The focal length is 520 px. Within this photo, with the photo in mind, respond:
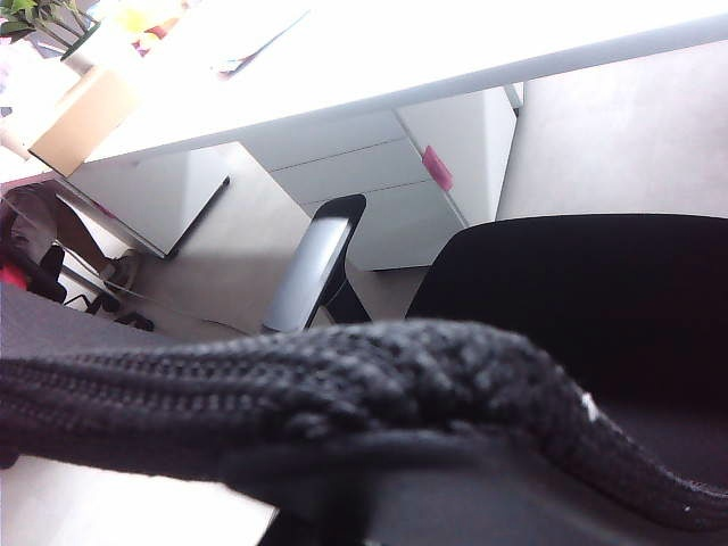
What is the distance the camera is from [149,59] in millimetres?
1311

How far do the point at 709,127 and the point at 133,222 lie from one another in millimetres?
1991

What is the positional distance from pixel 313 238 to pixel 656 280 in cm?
41.7

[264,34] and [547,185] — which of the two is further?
[547,185]

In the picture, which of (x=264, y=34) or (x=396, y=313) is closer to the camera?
(x=264, y=34)

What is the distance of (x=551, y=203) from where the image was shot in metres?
1.28

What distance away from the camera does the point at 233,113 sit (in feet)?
2.58

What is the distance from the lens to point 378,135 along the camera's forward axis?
102.8 cm

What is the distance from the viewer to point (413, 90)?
1.829 feet

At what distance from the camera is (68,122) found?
46.01 inches

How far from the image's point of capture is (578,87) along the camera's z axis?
1.48 m

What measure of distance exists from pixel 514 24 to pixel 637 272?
29.7 centimetres

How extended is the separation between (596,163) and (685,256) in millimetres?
810

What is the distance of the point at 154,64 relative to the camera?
1.26m

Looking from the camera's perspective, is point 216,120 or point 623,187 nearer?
point 216,120

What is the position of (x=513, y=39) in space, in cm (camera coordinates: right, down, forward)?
(13.9, -22.5, 50.5)

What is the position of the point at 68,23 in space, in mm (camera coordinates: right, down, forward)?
(-1081, -890, 1855)
